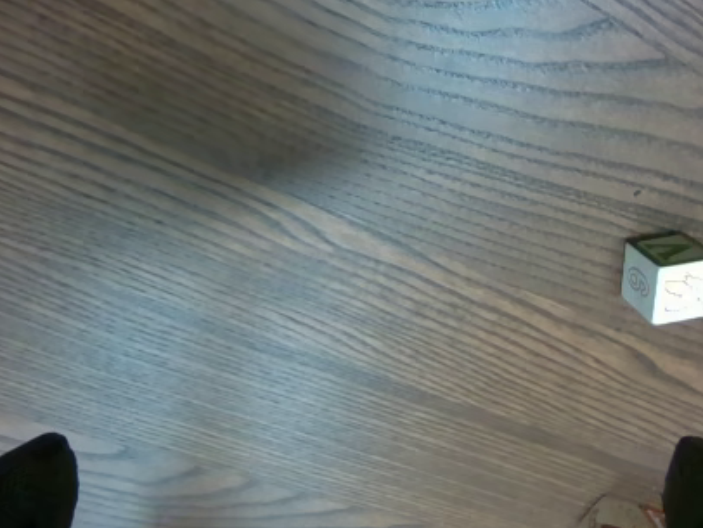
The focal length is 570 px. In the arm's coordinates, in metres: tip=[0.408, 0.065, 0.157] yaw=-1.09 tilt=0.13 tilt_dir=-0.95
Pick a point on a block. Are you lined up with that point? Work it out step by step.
Block: at (669, 265)
Going straight down, the gripper lands at: (314, 186)
Offset right in the image ≈ 0.152 m
Offset up in the image ≈ -0.032 m
Image right, in the arm's axes = (cos(yaw), sin(yaw)) = (cos(-1.09), sin(-1.09)) = (0.462, -0.887)
Image up, in the arm's axes = (-sin(yaw), cos(yaw)) = (0.887, 0.462)
Move = offset right · image right + offset up · image up = 0.152 · (0.462, -0.887) + (-0.032) · (0.887, 0.462) = (0.042, -0.150) m
Goal = tip + move = (0.408, 0.065) + (0.042, -0.150) = (0.450, -0.085) m
Distance to move = √(0.042² + (-0.150)²) = 0.156 m
Lined up (within 0.02 m)? 0.156 ≥ 0.02, so no
